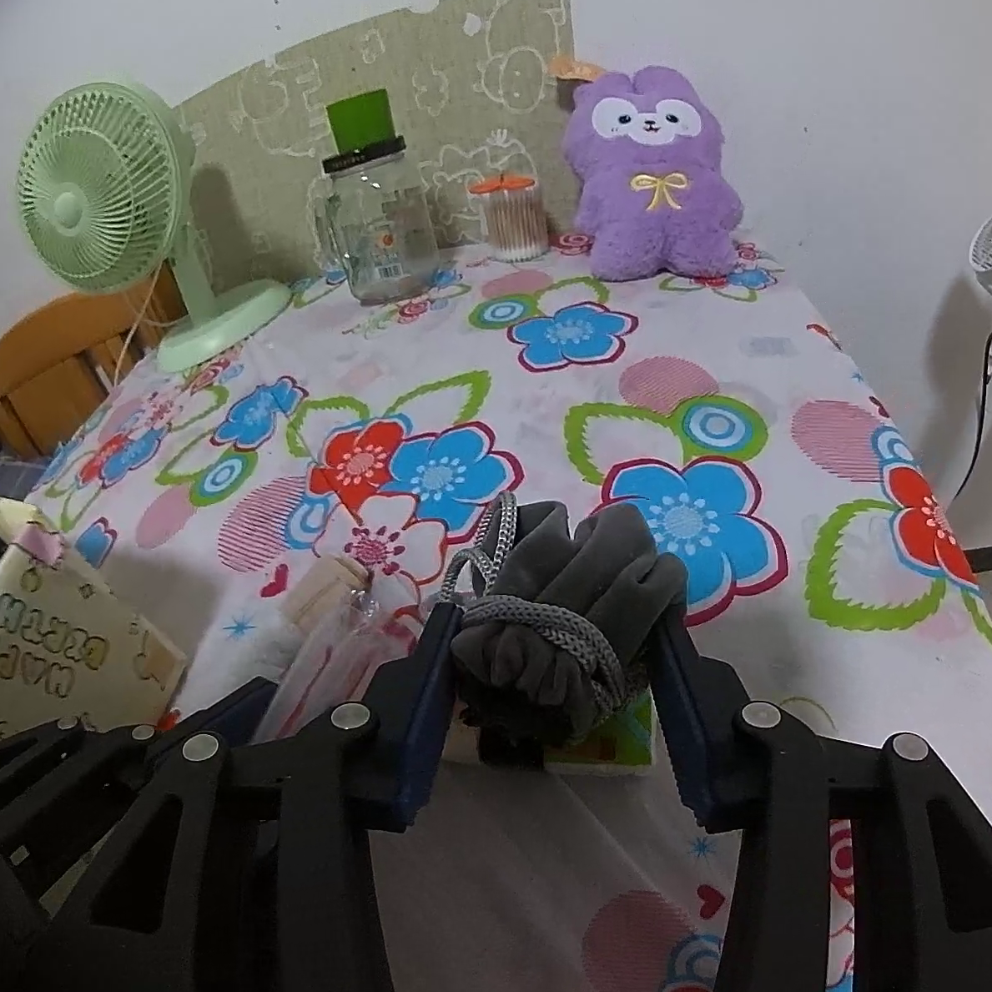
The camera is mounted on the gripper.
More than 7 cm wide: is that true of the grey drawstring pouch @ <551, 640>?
nope
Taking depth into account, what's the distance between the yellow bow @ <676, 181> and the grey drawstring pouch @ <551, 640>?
36.6 cm
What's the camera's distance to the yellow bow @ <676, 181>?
33.4 cm
